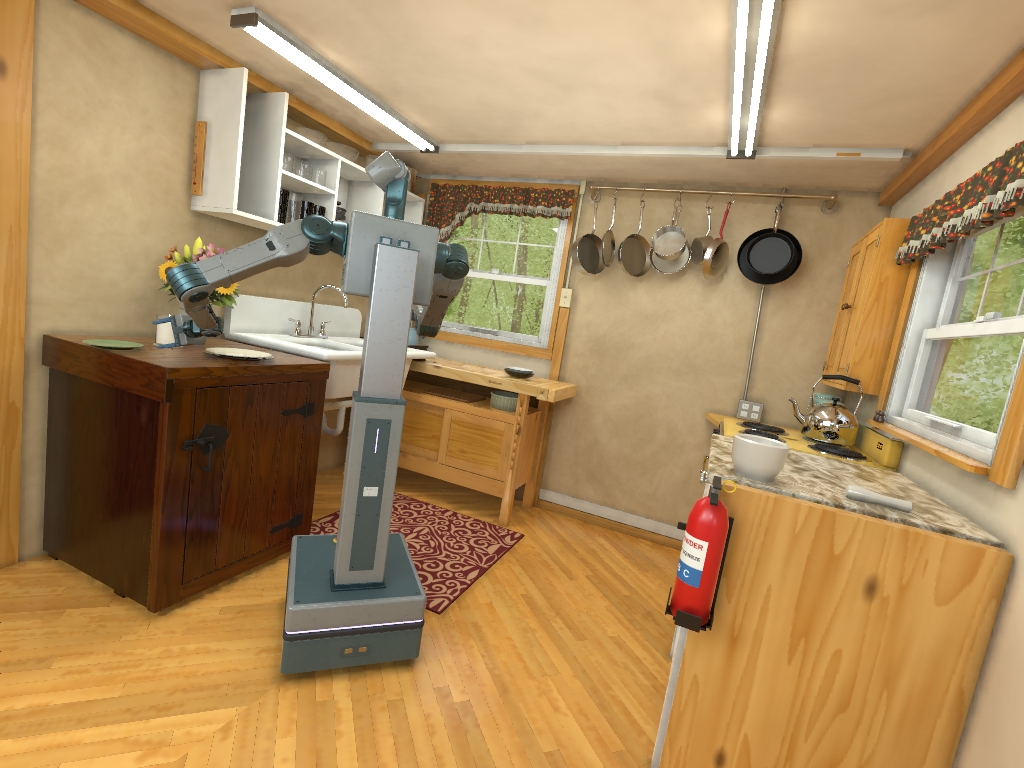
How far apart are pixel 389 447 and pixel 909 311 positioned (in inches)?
81.90

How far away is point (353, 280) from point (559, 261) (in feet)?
6.22

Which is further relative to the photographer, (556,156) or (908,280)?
(556,156)

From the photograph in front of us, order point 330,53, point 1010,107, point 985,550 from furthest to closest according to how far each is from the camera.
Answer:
1. point 330,53
2. point 1010,107
3. point 985,550

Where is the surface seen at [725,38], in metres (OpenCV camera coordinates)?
(0.655, -1.059, 1.527)

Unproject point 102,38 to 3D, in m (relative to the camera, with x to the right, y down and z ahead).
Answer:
(-1.560, -1.316, 1.898)

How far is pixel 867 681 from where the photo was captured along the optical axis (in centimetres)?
119.3

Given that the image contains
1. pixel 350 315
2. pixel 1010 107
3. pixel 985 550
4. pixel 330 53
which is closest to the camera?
pixel 985 550

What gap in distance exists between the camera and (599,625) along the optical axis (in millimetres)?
2148

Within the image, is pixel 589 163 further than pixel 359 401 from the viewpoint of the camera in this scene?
Yes

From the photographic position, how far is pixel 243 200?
97.72 inches

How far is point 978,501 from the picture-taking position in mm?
1256

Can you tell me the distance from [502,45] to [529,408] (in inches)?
80.81

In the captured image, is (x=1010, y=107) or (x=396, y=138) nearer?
(x=1010, y=107)

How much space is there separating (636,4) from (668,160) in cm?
126.7

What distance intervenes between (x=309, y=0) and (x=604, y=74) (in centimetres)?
104.6

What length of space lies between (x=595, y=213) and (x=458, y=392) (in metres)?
1.44

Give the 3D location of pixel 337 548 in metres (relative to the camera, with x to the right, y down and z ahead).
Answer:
(-0.591, 0.557, 1.687)

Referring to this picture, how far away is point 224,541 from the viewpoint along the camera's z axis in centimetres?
196.9

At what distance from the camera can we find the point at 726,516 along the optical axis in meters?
1.22

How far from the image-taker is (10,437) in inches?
73.33

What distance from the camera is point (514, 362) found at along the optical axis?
3443 mm

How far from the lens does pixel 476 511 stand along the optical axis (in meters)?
3.19
